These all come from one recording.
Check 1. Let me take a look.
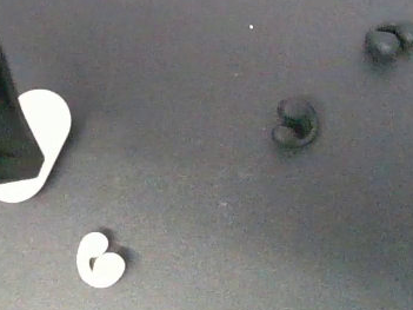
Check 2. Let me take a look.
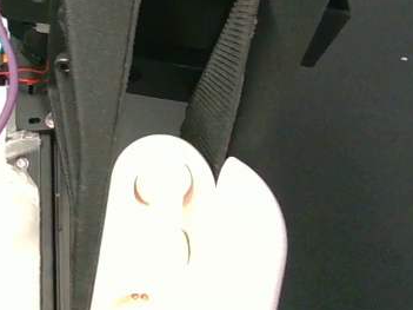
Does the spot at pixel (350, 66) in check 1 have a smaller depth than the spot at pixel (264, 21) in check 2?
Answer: No
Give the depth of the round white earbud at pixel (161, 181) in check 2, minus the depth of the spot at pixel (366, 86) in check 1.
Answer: -6.6 inches
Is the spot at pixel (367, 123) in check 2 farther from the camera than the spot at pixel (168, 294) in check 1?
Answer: Yes
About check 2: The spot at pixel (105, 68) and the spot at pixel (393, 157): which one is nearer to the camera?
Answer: The spot at pixel (105, 68)
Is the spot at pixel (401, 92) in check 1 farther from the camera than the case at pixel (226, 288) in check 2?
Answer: Yes
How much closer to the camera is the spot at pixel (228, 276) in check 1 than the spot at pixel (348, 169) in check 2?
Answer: 8.9 inches
